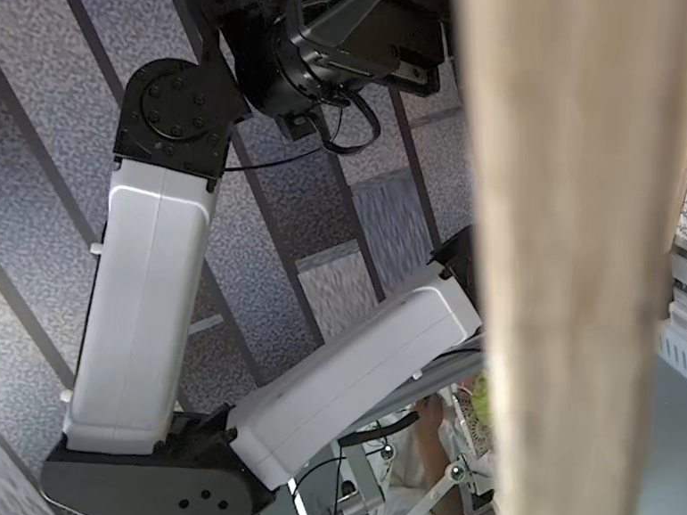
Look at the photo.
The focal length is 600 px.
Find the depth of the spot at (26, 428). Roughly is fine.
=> 813 mm
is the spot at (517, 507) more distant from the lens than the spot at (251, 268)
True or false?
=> False
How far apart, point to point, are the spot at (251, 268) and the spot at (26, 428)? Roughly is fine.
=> 280 mm
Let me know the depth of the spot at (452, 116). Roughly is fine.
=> 772 mm
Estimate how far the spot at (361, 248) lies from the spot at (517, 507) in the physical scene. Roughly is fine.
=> 750 mm
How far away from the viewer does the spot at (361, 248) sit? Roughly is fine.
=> 809 mm
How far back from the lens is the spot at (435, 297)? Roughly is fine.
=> 461 mm
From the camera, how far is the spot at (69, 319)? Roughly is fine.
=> 781 mm
